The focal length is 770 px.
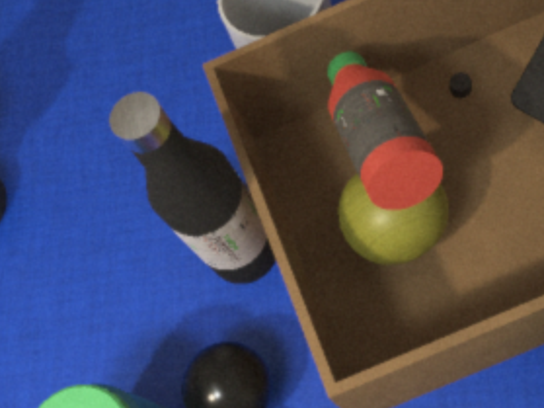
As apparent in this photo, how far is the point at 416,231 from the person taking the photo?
1.757 ft

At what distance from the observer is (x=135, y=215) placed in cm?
67.2

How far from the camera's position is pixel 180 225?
0.504 metres

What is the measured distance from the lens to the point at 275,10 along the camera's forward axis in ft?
2.233

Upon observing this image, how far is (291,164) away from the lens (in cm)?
65.2

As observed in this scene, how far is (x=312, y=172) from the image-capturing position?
645mm
